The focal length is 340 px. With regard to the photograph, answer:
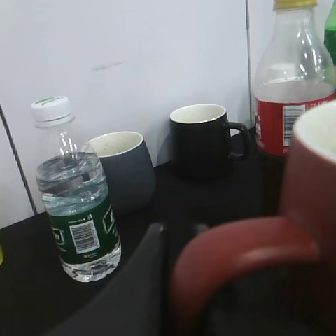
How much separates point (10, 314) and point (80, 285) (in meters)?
0.060

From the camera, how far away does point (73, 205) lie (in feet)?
0.952

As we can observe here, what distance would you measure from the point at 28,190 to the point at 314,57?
0.359 metres

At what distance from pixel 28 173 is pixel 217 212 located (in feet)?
0.788

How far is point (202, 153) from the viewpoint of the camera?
17.31 inches

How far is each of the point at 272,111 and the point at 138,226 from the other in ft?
0.671

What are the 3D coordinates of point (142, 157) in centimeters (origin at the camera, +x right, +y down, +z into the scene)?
(-3.0, -1.2, 40.5)

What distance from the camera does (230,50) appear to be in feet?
1.760

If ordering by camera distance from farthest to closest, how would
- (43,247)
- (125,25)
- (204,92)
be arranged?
(204,92) → (125,25) → (43,247)

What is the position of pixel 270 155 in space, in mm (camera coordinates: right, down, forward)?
(79, -10, 265)

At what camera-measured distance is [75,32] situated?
1.365ft

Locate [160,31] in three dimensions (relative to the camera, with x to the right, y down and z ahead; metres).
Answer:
(-0.010, -0.187, 0.469)

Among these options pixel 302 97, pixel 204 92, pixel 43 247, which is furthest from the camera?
pixel 204 92

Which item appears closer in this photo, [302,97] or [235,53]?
[302,97]

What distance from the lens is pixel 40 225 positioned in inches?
16.52

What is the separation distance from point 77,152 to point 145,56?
233mm

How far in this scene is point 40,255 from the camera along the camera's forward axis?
0.368m

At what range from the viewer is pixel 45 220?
428mm

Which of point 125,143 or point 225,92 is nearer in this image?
point 125,143

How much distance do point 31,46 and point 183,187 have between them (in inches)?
9.76

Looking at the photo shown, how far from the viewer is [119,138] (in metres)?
0.453

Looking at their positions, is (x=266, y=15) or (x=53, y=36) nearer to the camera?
(x=53, y=36)

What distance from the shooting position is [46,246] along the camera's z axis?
1.249 ft
